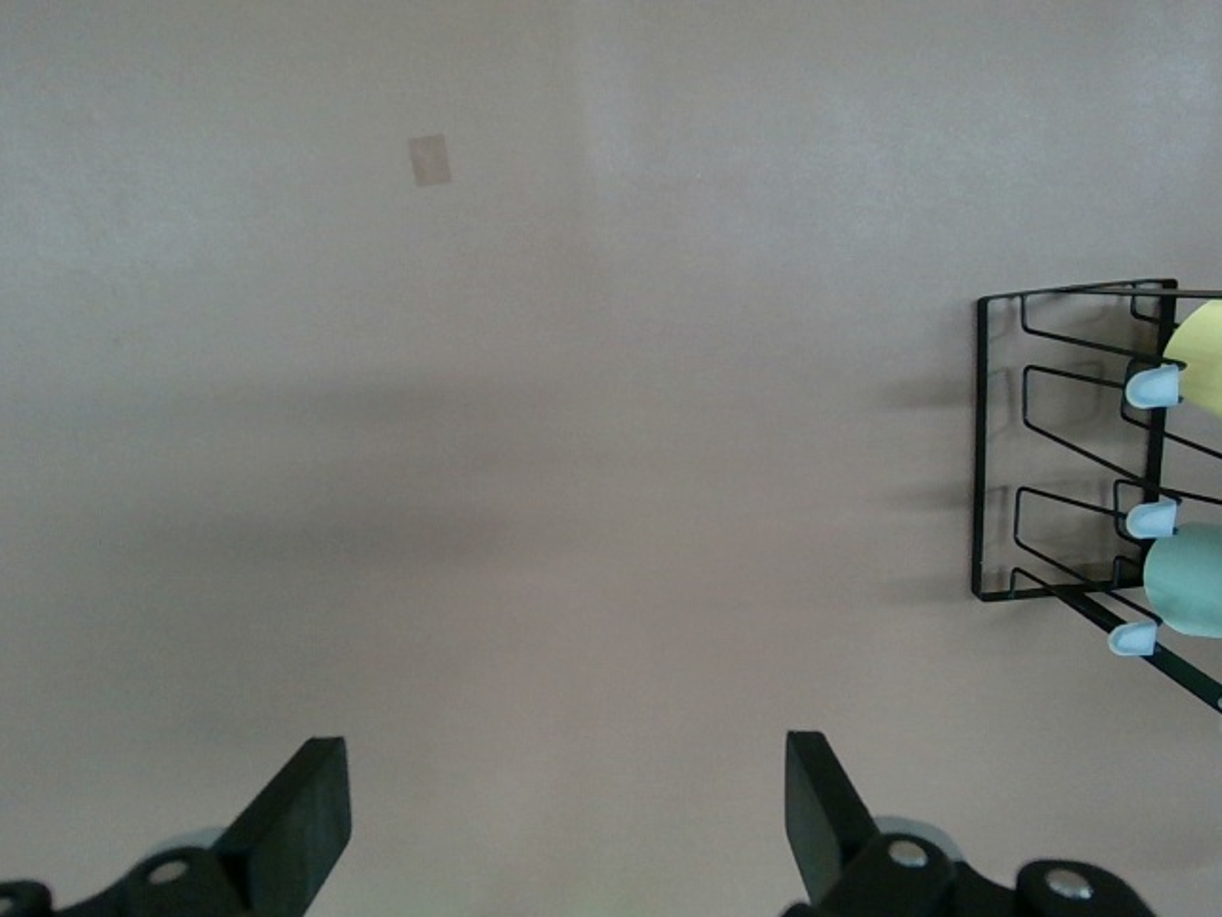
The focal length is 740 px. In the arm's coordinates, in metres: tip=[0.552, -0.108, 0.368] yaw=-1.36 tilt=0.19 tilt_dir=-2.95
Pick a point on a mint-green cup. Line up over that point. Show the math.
Mint-green cup: pixel (1180, 574)
Going straight down, the gripper lands at: (602, 413)
Offset right in the image: about 0.316 m
Offset up in the image: about -0.065 m
Image right, in the arm's axes = (cos(yaw), sin(yaw)) = (cos(-1.36), sin(-1.36)) = (0.209, -0.978)
Image up, in the arm's axes = (-sin(yaw), cos(yaw)) = (0.978, 0.209)
Move = offset right * image right + offset up * image up = 0.316 * (0.209, -0.978) + (-0.065) * (0.978, 0.209) = (0.002, -0.323) m
Target = tip + move = (0.552, -0.108) + (0.002, -0.323) = (0.554, -0.431) m
Length of the move = sqrt(0.002^2 + (-0.323)^2) = 0.323 m
Lined up to begin with (within 0.02 m)? 0.323 >= 0.02, so no
